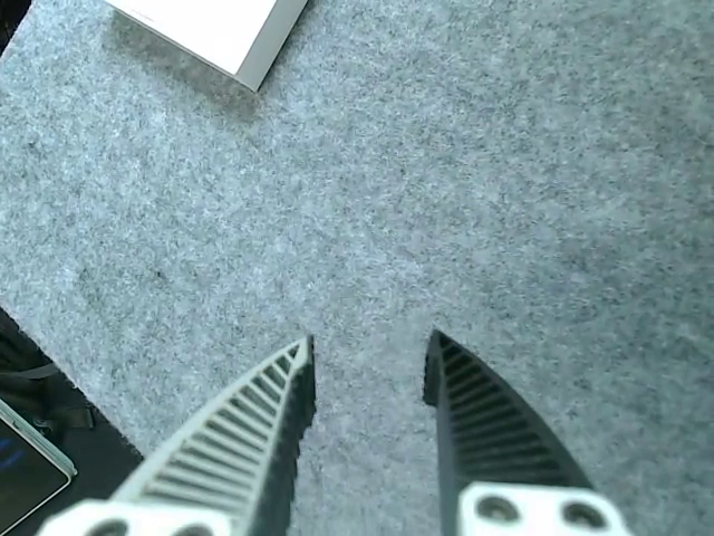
### The white box seen at (213, 27) and the spot at (432, 480): distance in centimeters? No need to be exact. Spell it out.
twenty-two centimetres

### Could you estimate how far the white box seen at (213, 27) is from the camera in centimeters? No need to be exact. Spell it out.
twenty-three centimetres

### From where this photo was taken, how far away is the spot at (426, 510) in centimeters? No need to be exact. Spell it out.
twenty-two centimetres

